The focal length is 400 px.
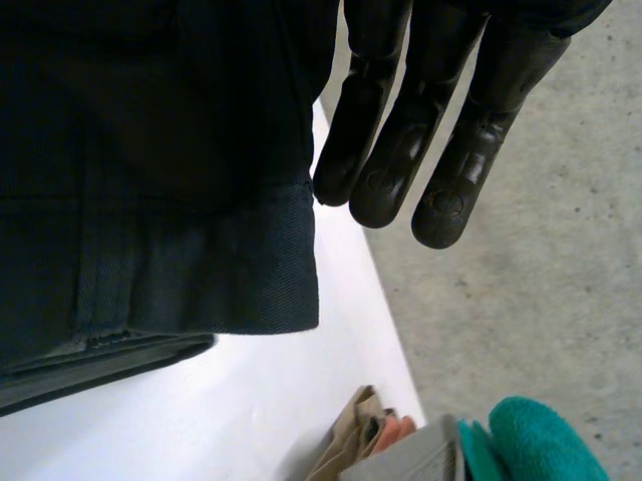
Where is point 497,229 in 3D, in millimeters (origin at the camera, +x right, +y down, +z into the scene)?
(232, -9, 509)

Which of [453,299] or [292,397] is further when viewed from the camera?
[453,299]

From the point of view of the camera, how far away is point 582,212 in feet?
1.55

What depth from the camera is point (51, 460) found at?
0.425ft

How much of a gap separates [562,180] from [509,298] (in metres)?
0.16

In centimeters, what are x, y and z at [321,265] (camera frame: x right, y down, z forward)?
(0.4, 2.7, 38.5)

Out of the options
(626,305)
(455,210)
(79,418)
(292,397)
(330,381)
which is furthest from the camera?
(626,305)

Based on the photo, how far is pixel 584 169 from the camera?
0.47m

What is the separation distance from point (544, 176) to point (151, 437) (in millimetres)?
497

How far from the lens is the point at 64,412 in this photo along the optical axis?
0.450 feet

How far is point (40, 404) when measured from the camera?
0.428 feet

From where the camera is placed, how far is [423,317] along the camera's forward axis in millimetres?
559

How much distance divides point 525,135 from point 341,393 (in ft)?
1.24

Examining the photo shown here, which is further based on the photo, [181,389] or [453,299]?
[453,299]

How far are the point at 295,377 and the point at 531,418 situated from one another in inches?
6.24

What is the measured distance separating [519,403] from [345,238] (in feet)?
0.84

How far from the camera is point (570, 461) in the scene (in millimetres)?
218

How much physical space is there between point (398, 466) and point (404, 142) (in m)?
0.17

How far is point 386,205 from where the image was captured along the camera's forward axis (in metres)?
0.12

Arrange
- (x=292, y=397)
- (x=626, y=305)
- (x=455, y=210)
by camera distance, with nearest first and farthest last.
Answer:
(x=455, y=210), (x=292, y=397), (x=626, y=305)

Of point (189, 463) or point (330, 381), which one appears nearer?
point (189, 463)

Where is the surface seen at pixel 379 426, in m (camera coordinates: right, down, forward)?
(0.047, 0.144, 0.299)

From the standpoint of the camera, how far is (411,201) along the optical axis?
543 millimetres
